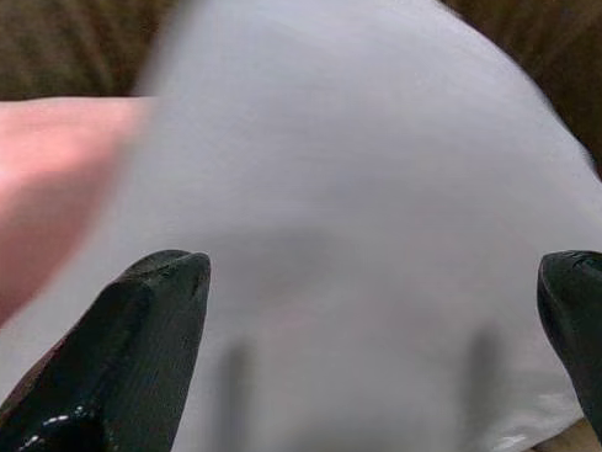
Query: I'm trying to tell which is farther from the camera, the surface at (537, 0) or the surface at (12, 416).
Result: the surface at (537, 0)
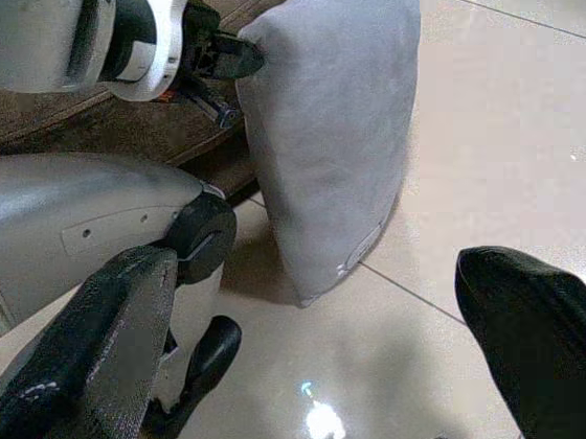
Query: I'm trying to tell which is farther from the camera, the surface at (188, 159) or the surface at (200, 13).
Result: the surface at (188, 159)
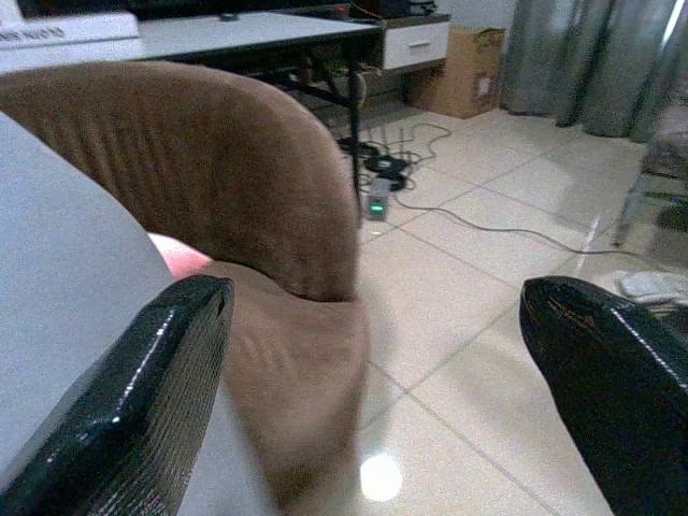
Query: I'm trying to tell which is farther from the camera, the surface at (203, 242) or the surface at (581, 263).
Result: the surface at (581, 263)
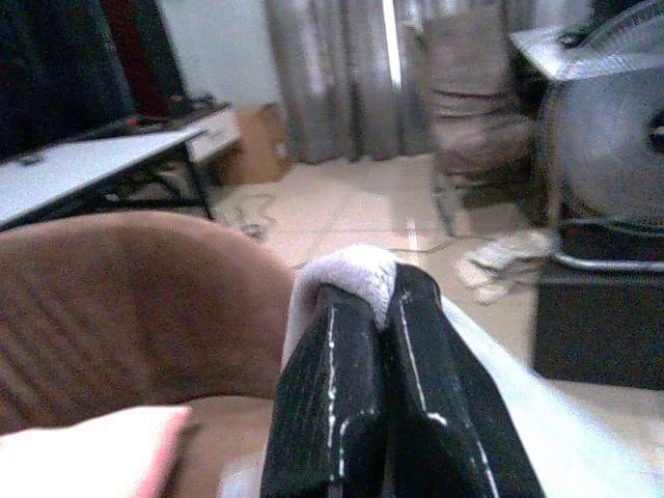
Query: I'm trying to tell which is farther from the camera, the surface at (55, 385) or the surface at (601, 49).
Result: the surface at (601, 49)
